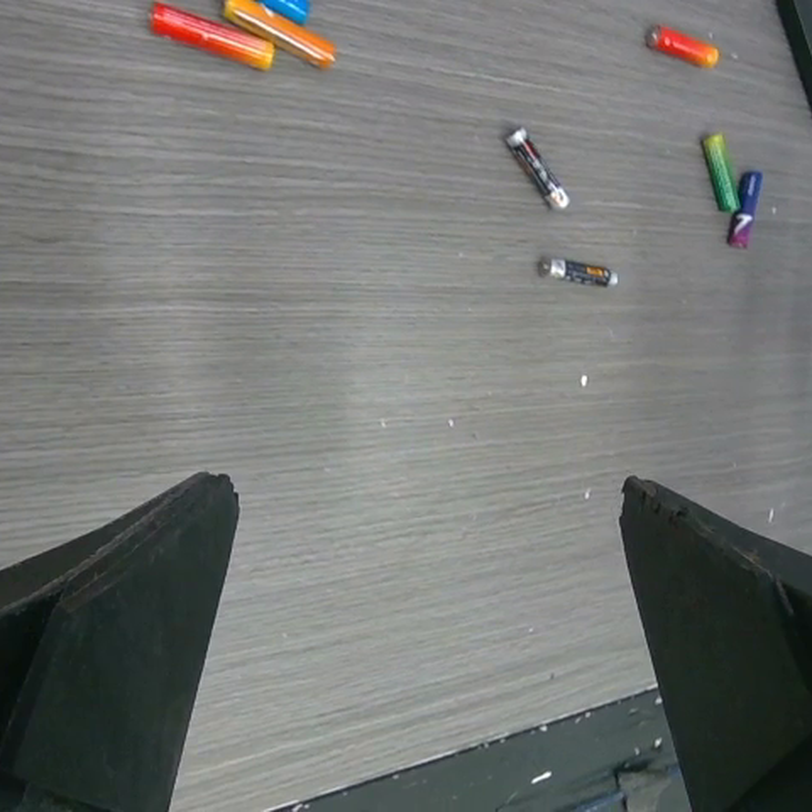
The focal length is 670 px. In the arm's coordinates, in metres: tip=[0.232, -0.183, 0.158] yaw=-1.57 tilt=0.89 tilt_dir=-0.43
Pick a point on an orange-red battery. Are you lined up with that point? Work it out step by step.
Orange-red battery: pixel (669, 41)
Spot straight below the gripper: (271, 425)
Error right in the image ≈ 0.201 m
Error up in the image ≈ 0.188 m
Image right, in the arm's axes = (cos(yaw), sin(yaw)) = (cos(-1.57), sin(-1.57)) = (0.001, -1.000)
Image up, in the arm's axes = (-sin(yaw), cos(yaw)) = (1.000, 0.001)
Move = error right × image right + error up × image up = 0.201 × (0.001, -1.000) + 0.188 × (1.000, 0.001) = (0.188, -0.201) m
Goal = tip + move = (0.232, -0.183) + (0.188, -0.201) = (0.420, -0.384) m
Distance to move = √(0.188² + (-0.201)²) = 0.275 m
Lined up (within 0.02 m)? 0.275 ≥ 0.02, so no
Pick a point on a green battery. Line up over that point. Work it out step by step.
Green battery: pixel (718, 159)
Spot straight below the gripper: (271, 425)
Error right in the image ≈ 0.243 m
Error up in the image ≈ 0.135 m
Image right, in the arm's axes = (cos(yaw), sin(yaw)) = (cos(-1.57), sin(-1.57)) = (0.001, -1.000)
Image up, in the arm's axes = (-sin(yaw), cos(yaw)) = (1.000, 0.001)
Move = error right × image right + error up × image up = 0.243 × (0.001, -1.000) + 0.135 × (1.000, 0.001) = (0.135, -0.243) m
Goal = tip + move = (0.232, -0.183) + (0.135, -0.243) = (0.367, -0.426) m
Distance to move = √(0.135² + (-0.243)²) = 0.278 m
Lined up to begin with (within 0.02 m)? 0.278 ≥ 0.02, so no
